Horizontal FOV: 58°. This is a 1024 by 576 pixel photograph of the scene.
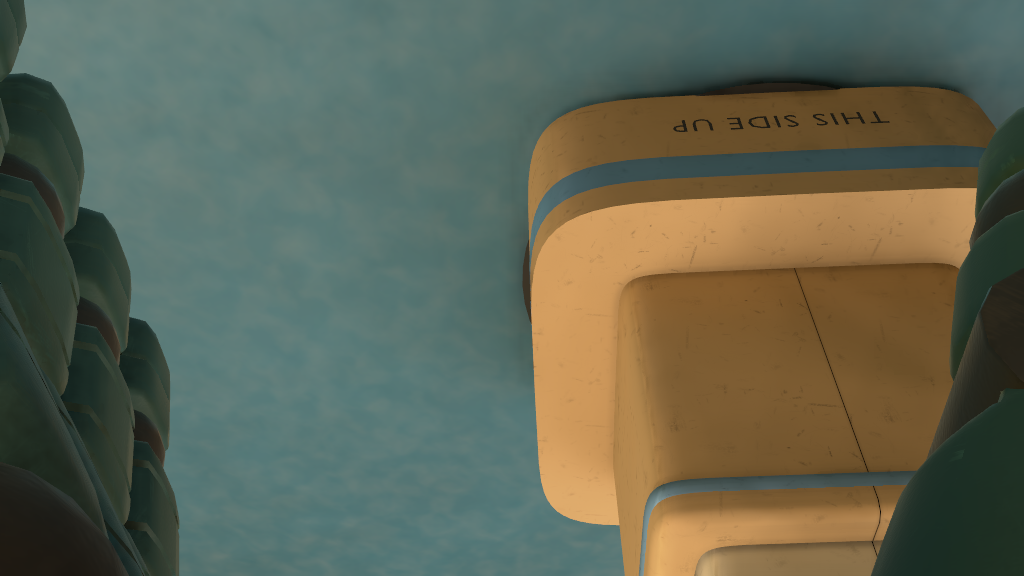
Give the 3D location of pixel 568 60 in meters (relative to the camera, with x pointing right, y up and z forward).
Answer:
(0.058, 0.234, 0.943)

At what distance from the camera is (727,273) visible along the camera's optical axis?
0.871 meters

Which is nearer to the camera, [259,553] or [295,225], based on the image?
[295,225]

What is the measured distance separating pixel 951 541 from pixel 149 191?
1.074 meters

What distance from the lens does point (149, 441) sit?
0.178 meters

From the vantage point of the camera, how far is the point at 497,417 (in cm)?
132.2

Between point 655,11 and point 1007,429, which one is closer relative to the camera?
point 1007,429

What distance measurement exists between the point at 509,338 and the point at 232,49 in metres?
0.503

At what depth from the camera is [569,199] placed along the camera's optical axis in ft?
2.809

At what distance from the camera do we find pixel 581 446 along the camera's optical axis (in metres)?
1.048

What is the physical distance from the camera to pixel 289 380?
1.268 metres

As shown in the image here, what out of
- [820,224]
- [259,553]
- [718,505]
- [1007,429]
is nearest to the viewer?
[1007,429]

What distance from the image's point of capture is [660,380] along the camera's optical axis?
777 mm

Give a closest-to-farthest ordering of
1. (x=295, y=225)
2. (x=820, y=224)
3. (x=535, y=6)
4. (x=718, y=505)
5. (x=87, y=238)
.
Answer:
(x=87, y=238), (x=718, y=505), (x=820, y=224), (x=535, y=6), (x=295, y=225)

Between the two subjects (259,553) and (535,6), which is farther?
(259,553)

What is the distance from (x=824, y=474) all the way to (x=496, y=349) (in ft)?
1.960

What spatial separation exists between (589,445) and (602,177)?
340 millimetres

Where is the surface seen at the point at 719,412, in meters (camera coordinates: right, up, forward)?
(0.168, -0.101, 0.745)

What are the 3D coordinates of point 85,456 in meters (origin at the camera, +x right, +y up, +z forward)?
(-0.045, -0.018, 0.097)

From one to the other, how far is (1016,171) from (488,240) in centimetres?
95.6

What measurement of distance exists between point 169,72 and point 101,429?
2.939 feet

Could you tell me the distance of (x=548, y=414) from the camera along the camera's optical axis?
1.011 m

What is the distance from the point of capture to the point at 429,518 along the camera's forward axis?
4.893ft
